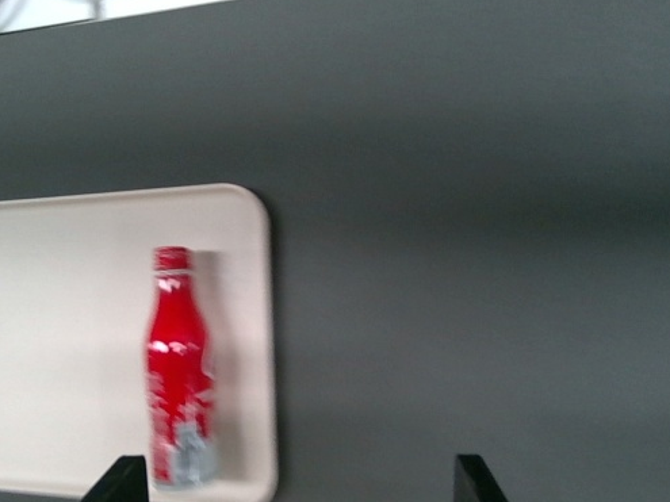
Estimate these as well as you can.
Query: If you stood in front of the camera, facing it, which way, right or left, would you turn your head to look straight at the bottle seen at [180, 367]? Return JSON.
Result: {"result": "right"}
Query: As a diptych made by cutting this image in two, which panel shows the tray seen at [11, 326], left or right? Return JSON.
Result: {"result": "left"}
